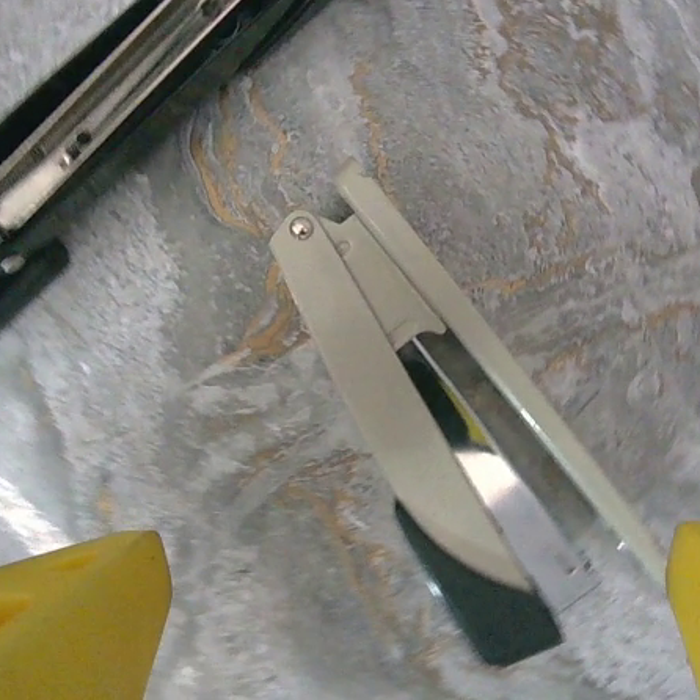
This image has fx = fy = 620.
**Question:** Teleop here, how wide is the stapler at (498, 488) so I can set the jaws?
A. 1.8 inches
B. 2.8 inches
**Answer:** A. 1.8 inches

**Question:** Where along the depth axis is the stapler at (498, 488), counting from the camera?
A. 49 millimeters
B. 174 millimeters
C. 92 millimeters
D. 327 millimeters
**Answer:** B. 174 millimeters

